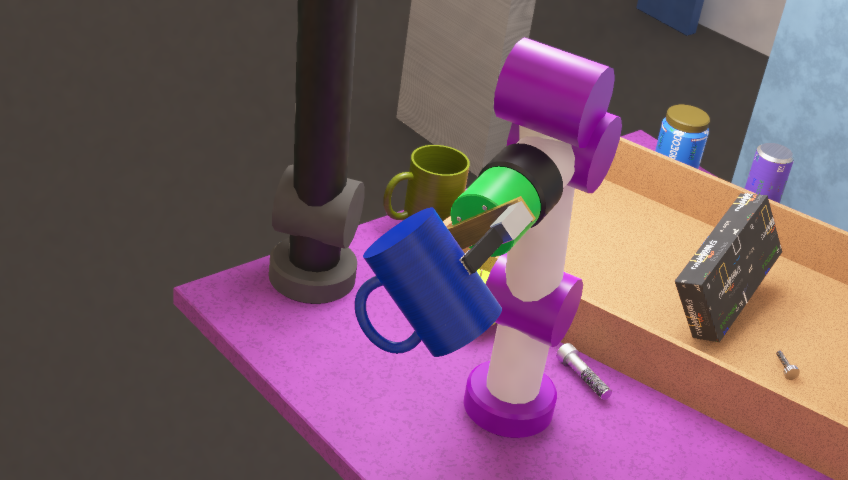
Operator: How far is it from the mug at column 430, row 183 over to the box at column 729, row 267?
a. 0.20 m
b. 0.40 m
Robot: b
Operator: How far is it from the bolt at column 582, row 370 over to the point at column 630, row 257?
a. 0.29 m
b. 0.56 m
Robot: a
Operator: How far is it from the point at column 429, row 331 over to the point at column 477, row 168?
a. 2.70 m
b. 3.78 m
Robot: a
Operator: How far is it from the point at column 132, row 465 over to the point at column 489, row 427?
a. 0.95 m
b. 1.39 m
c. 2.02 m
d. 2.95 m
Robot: b
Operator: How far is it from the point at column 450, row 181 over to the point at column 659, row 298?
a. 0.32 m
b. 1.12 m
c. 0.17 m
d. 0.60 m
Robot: a
